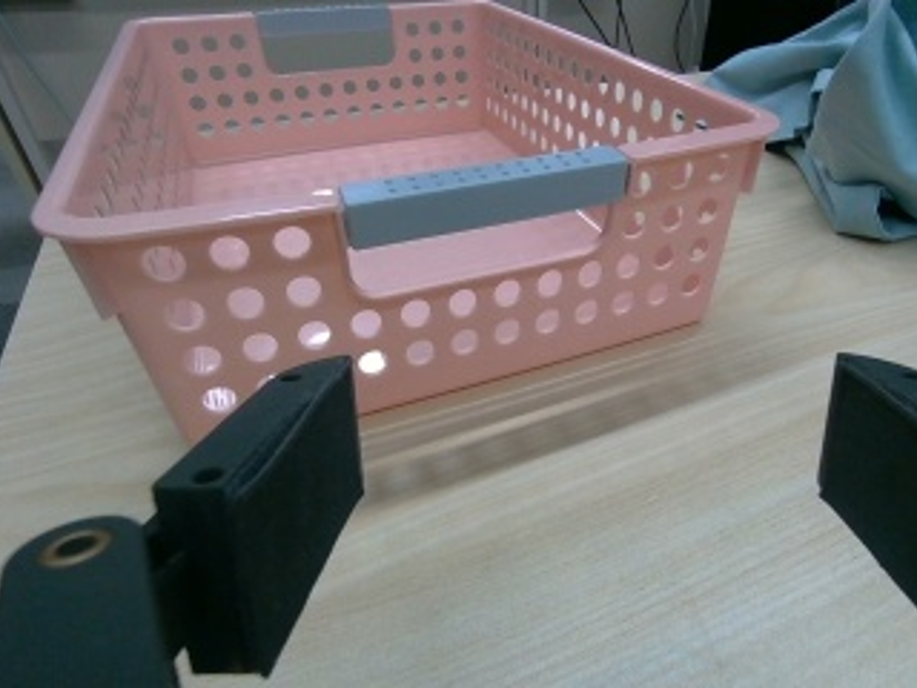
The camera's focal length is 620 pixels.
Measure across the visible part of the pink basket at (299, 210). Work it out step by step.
Actual span ≈ 19.8 cm
Edges: (59, 239), (748, 184)
Span in the image = √((748 - 59)² + (239 - 184)²) = 691 px
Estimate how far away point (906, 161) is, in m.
0.29
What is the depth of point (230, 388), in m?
0.18
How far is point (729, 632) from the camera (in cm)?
15.2
